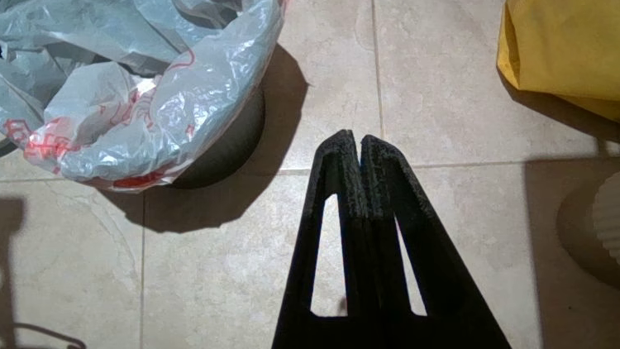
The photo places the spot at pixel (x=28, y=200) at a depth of 67.3 cm.
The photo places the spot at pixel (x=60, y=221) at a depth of 66.8 cm.
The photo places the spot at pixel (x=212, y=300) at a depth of 65.0 cm.
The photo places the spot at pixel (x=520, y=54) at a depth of 64.4 cm.
